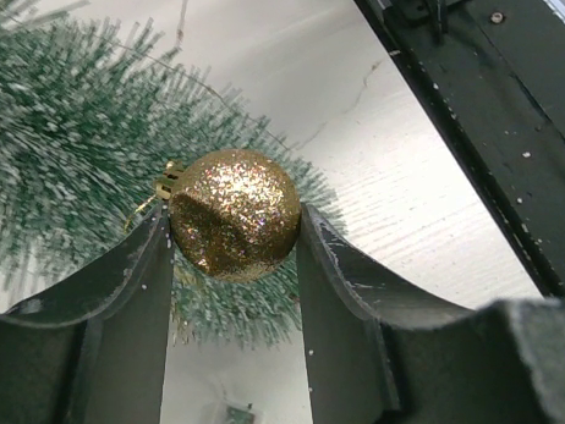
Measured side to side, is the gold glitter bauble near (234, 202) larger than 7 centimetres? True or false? False
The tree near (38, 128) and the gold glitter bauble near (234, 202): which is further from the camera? The tree
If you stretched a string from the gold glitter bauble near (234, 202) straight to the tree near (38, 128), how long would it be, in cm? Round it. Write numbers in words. Seven centimetres
